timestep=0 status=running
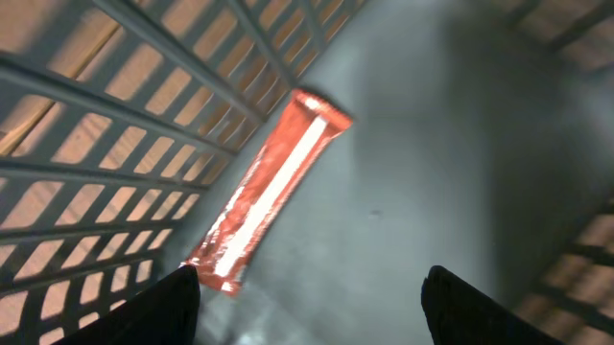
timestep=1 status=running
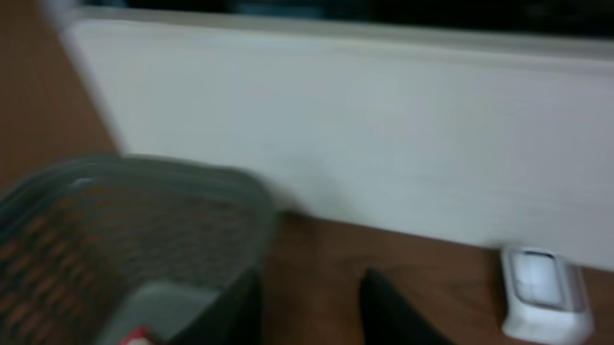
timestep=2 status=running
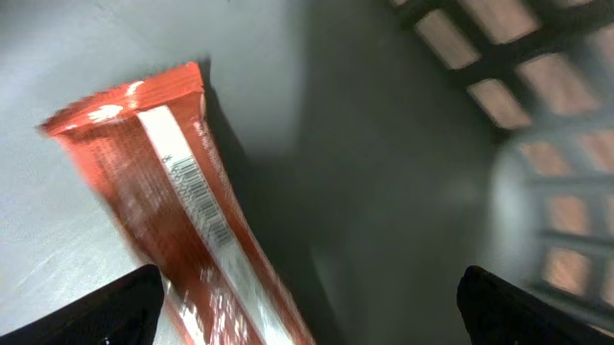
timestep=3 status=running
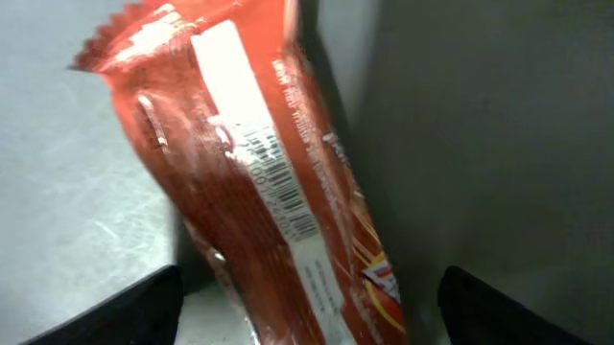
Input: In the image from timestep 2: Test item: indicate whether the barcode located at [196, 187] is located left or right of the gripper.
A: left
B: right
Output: A
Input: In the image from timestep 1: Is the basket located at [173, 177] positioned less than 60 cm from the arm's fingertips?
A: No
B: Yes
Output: B
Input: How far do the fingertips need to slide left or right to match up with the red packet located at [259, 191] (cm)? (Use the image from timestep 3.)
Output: Left: 1.1 cm
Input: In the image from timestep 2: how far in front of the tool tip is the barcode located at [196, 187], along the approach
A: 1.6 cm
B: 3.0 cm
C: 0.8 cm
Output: B
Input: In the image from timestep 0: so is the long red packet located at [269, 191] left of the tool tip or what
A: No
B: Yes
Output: B
